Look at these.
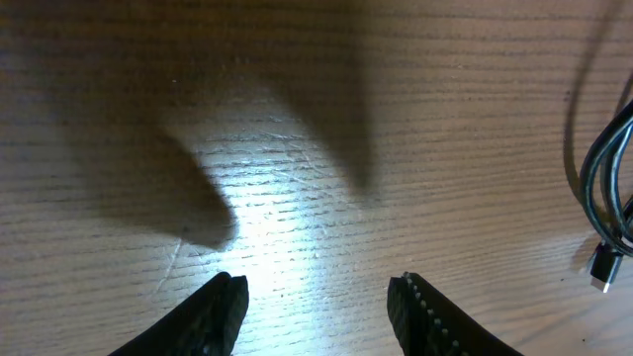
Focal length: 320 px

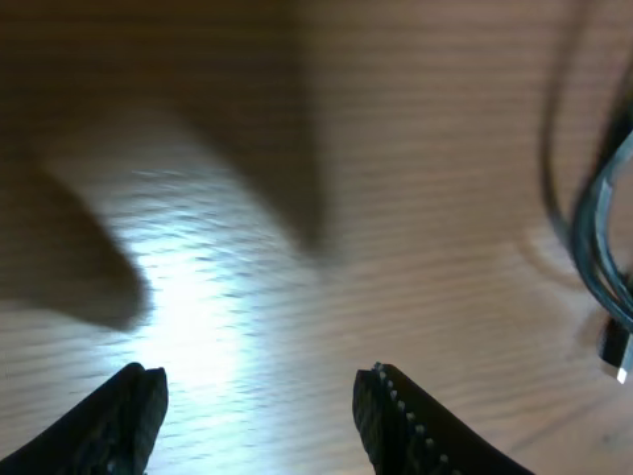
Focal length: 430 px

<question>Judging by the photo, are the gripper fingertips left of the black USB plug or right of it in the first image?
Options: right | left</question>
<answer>left</answer>
